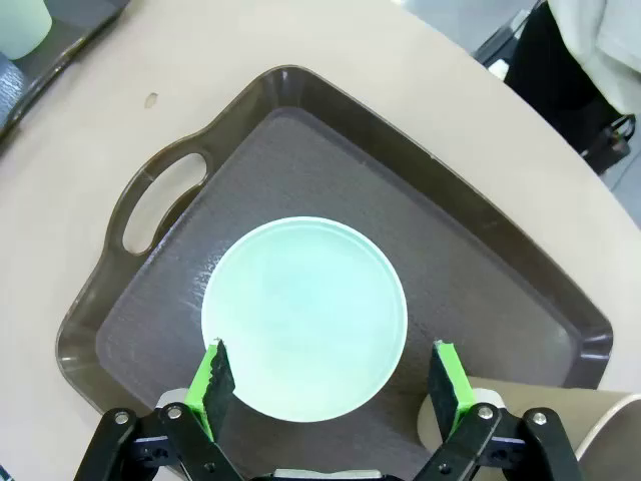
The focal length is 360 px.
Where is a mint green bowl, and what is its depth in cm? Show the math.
Location: (305, 316)
Opposite edges: (252, 230), (361, 405)
Span in pixels = √((361 - 252)² + (405 - 230)²) = 206 px
True span ≈ 11.3 cm
Distance from the camera = focal length · true span / span in pixels = 360 · 11.3 / 206 = 19.7 cm
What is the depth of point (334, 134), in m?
0.269
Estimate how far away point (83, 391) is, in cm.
19.3
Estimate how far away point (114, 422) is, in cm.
8.1
